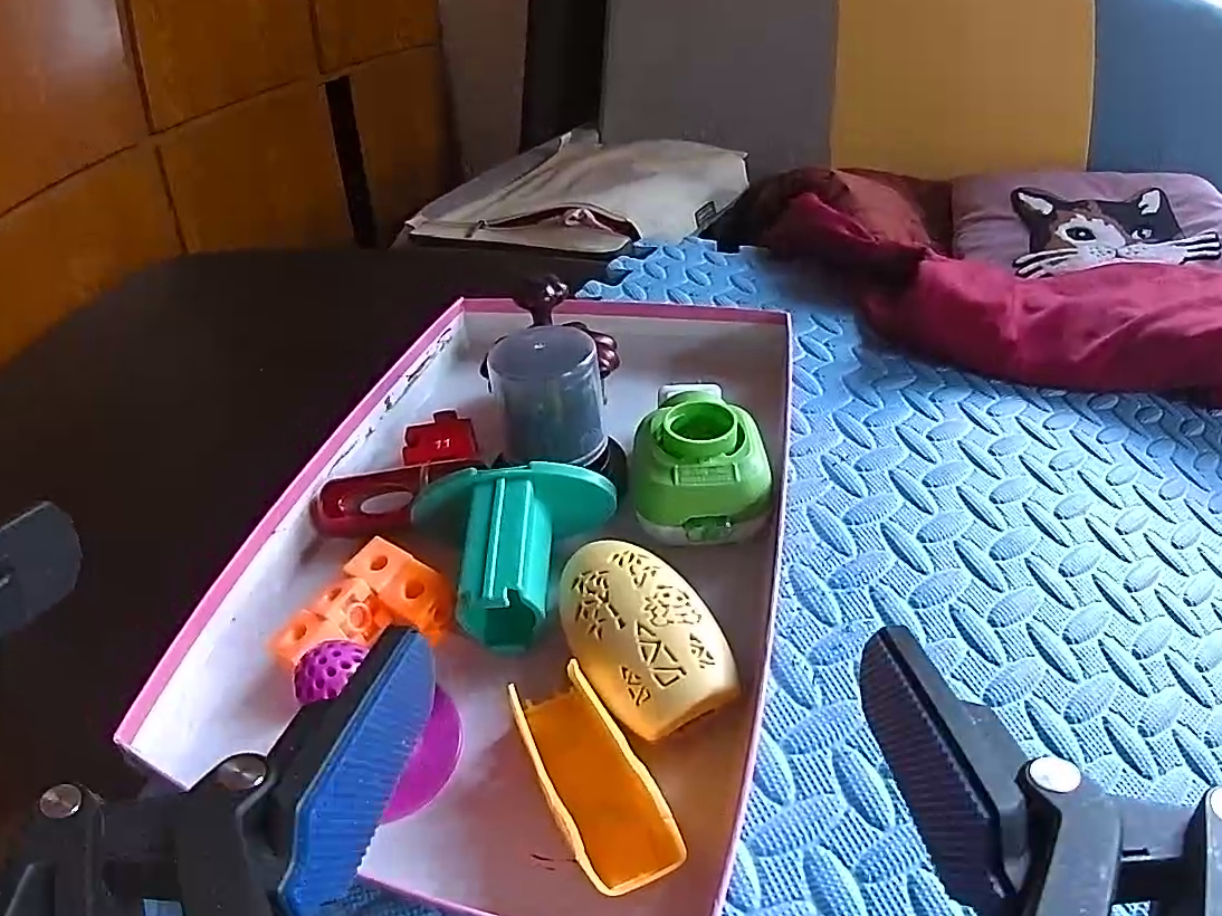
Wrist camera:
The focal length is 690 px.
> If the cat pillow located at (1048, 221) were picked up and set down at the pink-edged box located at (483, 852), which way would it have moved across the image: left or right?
left
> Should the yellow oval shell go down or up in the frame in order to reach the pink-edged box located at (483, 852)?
down
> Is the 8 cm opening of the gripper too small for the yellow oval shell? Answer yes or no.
No.
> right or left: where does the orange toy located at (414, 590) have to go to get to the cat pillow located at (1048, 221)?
right
